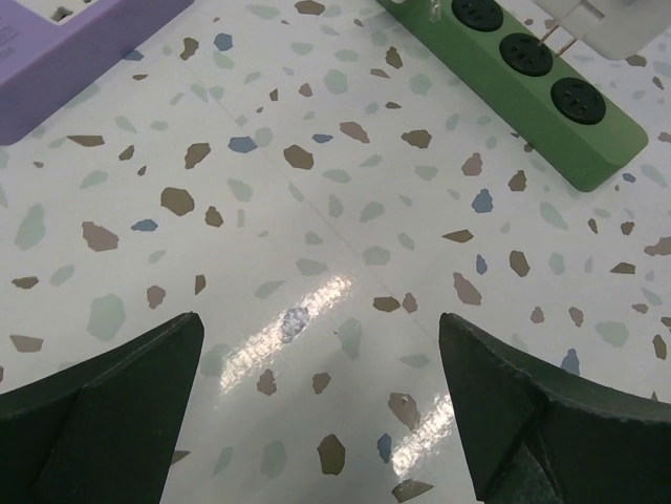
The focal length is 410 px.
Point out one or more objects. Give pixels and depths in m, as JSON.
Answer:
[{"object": "table", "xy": [315, 263], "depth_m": 0.211}]

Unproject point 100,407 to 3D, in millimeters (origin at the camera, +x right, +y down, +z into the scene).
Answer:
(-51, 32, 85)

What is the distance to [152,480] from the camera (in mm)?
109

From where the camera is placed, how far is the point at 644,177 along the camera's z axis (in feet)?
0.913

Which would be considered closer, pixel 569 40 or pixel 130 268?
pixel 130 268

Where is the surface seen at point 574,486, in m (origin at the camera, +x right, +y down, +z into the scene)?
(0.038, 0.037, 0.065)

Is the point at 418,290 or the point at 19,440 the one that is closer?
the point at 19,440

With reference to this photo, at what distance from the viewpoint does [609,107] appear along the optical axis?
0.257m

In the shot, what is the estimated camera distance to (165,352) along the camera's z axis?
0.382 ft

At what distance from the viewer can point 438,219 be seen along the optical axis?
0.235 m

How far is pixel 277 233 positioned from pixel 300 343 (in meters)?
0.059

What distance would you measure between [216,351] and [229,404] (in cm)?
2.4

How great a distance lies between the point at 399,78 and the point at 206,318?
0.199 meters

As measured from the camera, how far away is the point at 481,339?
11.2 cm

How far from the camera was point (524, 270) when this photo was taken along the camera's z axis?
0.760 ft

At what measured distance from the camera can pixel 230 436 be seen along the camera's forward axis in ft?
0.567

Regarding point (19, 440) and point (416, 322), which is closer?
point (19, 440)

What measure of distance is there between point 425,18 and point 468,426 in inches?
10.54
